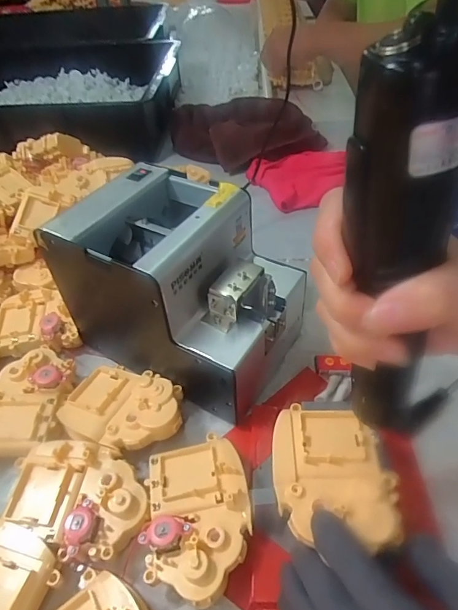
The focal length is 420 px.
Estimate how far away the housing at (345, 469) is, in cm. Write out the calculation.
Opposite edges: (312, 409), (312, 547)
Actual span ≈ 8.8 cm
Apparent span = 547 - 409 = 138 px
Depth = focal length · actual span / apparent span = 420 · 8.8 / 138 = 26.8 cm
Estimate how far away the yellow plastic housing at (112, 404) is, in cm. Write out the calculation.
Opposite edges: (59, 408), (182, 423)
Actual span ≈ 10.2 cm
Apparent span = √((182 - 59)² + (423 - 408)²) = 124 px
Depth = focal length · actual span / apparent span = 420 · 10.2 / 124 = 34.5 cm
